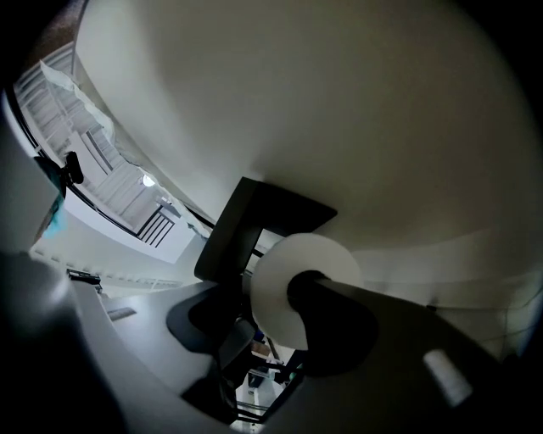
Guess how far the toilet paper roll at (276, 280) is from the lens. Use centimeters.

8.5 cm

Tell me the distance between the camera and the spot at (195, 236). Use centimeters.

248.0 cm

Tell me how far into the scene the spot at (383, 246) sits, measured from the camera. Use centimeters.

11.4 cm

